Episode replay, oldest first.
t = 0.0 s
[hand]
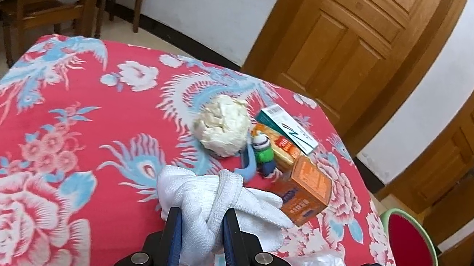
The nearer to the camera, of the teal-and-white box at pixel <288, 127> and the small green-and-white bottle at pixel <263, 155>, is the small green-and-white bottle.
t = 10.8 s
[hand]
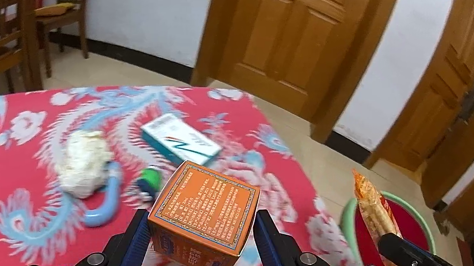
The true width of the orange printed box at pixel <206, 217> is 1.9 in.
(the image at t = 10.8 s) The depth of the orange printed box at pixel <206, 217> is 4.3 in.
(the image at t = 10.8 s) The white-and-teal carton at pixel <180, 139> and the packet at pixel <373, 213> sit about 8.5 in from each other.
